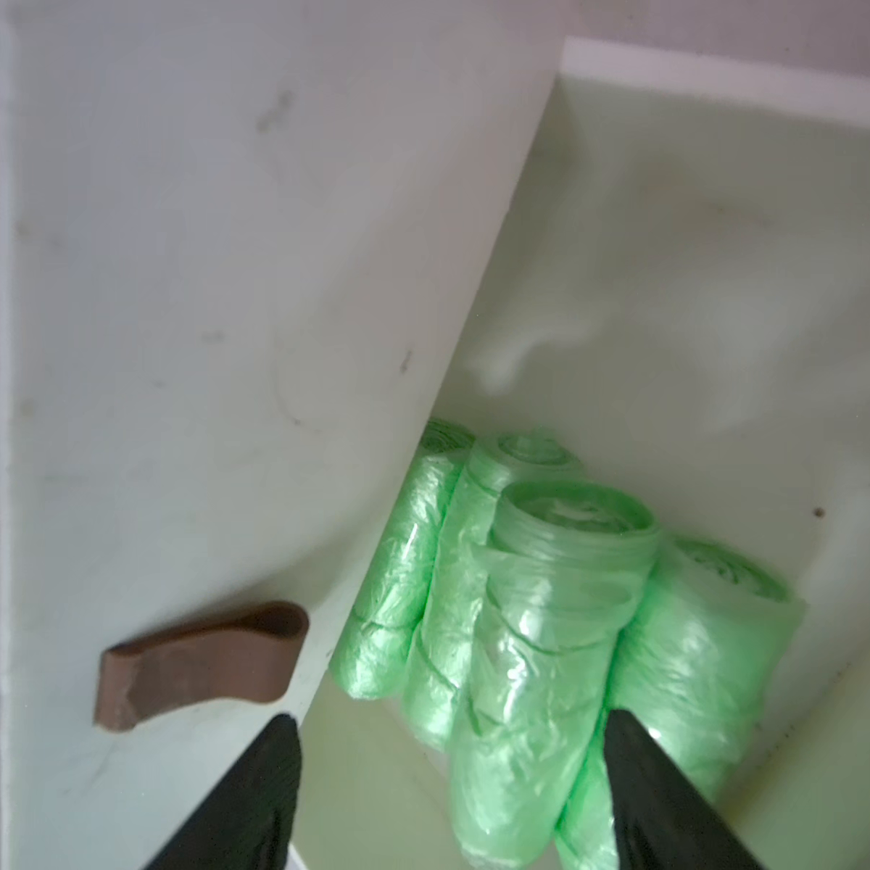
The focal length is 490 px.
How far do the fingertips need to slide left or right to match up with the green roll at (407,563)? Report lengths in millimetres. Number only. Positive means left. 15
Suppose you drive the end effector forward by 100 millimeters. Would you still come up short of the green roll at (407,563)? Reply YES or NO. NO
